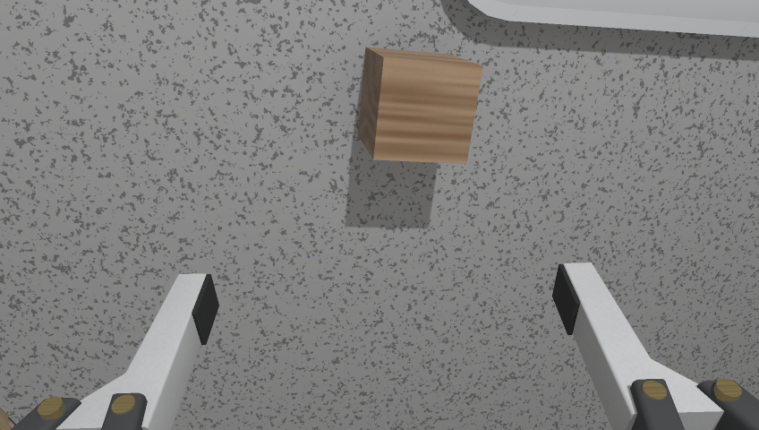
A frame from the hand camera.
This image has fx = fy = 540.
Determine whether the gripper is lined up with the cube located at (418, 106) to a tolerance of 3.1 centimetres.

yes

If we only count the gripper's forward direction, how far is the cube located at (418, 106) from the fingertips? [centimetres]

about 11.7 centimetres

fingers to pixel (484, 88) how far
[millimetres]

about 181 millimetres

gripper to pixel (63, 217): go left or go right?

left

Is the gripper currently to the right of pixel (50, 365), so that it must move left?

yes

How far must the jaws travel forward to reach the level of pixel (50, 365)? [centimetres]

about 9.6 centimetres

